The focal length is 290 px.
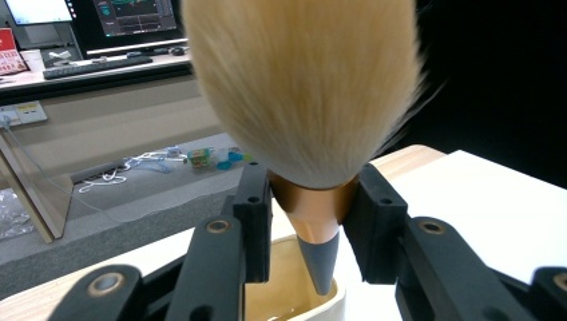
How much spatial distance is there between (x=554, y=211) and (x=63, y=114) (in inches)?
64.40

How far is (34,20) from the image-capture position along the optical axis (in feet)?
9.867

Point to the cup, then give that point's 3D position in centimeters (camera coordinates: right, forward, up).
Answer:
[294, 293], at (1.1, 28.9, -13.3)

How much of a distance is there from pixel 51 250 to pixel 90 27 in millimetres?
1195

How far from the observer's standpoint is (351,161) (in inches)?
2.83

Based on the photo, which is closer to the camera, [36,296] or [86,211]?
[36,296]

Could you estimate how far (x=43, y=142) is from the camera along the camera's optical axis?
1282mm

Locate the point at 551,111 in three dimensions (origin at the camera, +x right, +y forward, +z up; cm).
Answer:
(68.8, 73.9, 12.6)

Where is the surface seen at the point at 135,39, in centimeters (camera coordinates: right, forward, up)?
(-88.0, 171.7, 72.2)

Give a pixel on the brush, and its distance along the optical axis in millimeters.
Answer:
[304, 94], 58 millimeters

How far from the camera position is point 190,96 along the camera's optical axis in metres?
1.544

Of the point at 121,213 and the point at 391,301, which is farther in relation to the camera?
the point at 121,213

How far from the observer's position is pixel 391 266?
80 millimetres

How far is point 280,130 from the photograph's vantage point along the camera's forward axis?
0.064m

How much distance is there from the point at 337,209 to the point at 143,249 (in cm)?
43.7

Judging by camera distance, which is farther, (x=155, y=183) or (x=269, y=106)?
(x=155, y=183)

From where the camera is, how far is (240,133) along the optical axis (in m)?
0.067

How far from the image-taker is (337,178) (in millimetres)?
77

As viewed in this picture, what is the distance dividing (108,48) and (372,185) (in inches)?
79.07
